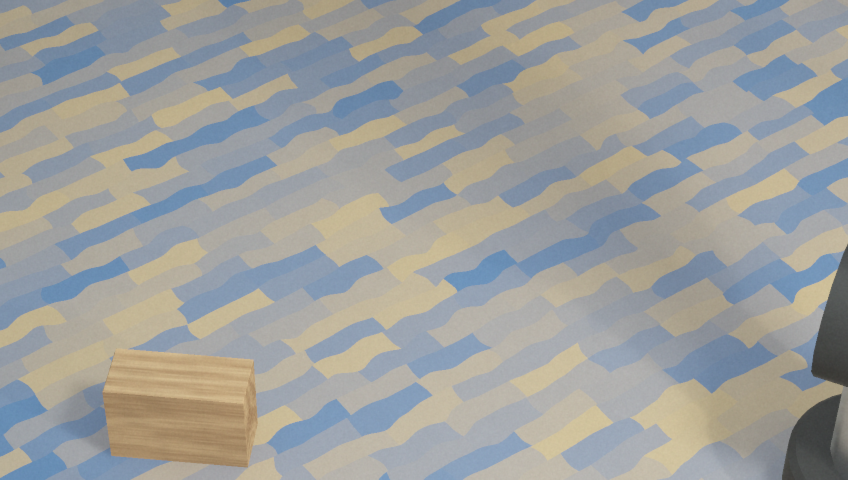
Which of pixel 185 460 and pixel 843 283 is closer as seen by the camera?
pixel 843 283

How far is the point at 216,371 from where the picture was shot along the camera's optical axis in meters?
1.153

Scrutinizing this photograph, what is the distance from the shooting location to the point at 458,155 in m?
1.389

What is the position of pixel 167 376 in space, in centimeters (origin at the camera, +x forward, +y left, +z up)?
(115.0, 14.8, -7.9)

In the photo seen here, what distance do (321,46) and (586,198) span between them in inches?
9.96

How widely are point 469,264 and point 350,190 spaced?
0.109 metres

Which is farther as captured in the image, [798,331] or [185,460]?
[798,331]

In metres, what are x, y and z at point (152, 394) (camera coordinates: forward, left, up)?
(1.139, 0.155, -0.088)

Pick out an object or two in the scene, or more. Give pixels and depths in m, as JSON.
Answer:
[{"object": "block", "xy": [181, 407], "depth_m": 1.143}]

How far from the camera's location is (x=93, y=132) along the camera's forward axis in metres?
1.404

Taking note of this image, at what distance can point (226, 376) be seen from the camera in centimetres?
115.0

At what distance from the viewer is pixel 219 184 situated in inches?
53.66

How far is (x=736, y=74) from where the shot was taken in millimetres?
1461

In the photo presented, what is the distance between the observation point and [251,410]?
1.168 meters

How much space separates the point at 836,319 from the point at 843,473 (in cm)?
12.5

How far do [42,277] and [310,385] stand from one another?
0.661 ft

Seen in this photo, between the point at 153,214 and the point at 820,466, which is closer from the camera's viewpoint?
the point at 820,466

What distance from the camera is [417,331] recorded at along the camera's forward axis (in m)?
1.258
